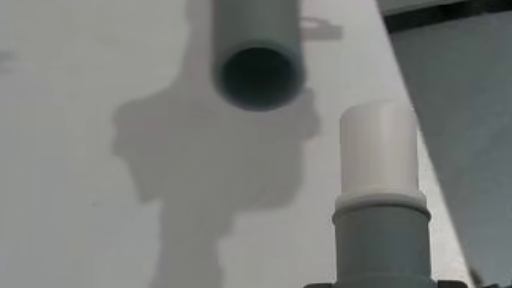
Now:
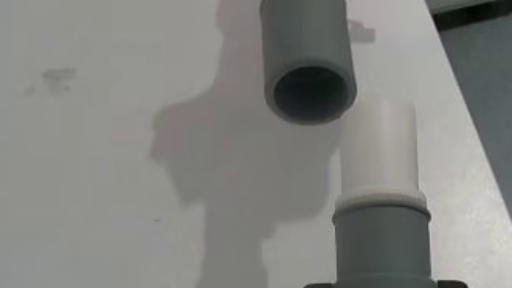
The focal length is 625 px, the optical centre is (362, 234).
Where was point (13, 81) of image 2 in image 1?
out of view
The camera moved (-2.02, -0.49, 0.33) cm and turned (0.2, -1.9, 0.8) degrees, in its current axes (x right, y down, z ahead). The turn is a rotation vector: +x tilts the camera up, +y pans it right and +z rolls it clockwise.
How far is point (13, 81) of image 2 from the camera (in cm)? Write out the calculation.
Match in image 1: out of view, so can't triangulate
Depth ≈ 31.0 cm
